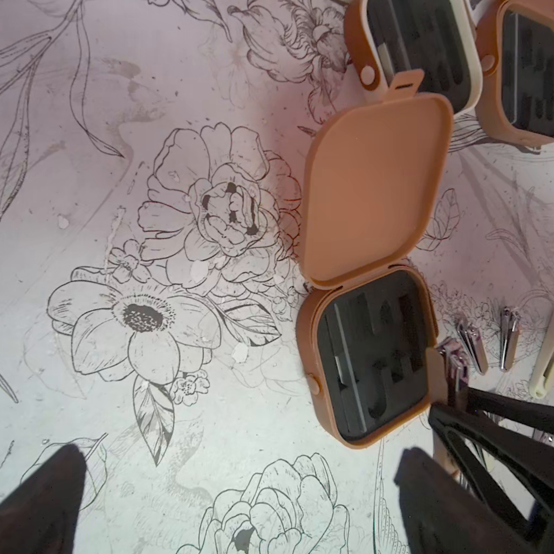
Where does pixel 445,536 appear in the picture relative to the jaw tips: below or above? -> below
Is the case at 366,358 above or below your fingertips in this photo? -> above
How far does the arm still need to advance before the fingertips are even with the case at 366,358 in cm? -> 14.2 centimetres
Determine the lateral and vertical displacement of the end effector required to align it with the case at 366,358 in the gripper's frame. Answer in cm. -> 8.7 centimetres right, 8.7 centimetres down
